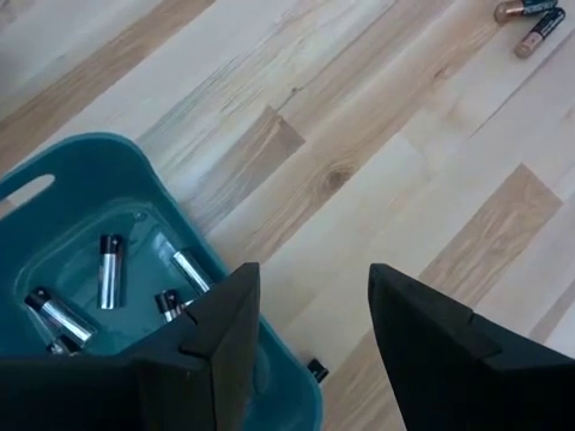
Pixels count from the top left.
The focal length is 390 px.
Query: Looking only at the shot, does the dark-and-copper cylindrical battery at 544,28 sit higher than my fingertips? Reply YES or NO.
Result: YES
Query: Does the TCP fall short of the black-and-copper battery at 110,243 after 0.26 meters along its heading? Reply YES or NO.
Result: NO
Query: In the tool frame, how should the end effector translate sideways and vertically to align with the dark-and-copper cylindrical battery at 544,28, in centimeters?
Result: 20.7 centimeters right, then 9.6 centimeters up
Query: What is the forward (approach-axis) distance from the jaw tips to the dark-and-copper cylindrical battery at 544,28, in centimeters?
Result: approximately 25.4 centimeters
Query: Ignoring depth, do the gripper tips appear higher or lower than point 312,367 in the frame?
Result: higher
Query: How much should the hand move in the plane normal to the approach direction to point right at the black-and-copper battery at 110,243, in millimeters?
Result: 127 millimeters left, then 51 millimeters down
